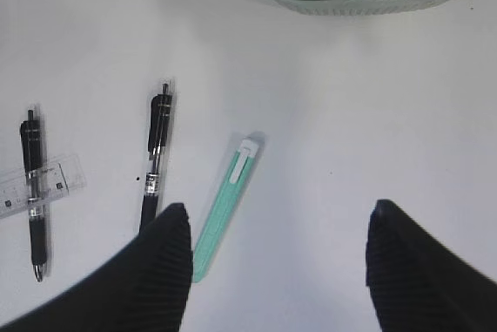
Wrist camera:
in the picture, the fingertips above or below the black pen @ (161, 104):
below
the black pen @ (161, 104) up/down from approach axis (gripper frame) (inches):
down by 2.2
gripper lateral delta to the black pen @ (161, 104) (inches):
left by 3.5
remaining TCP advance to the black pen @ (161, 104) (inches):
8.8
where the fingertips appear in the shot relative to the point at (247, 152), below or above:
below
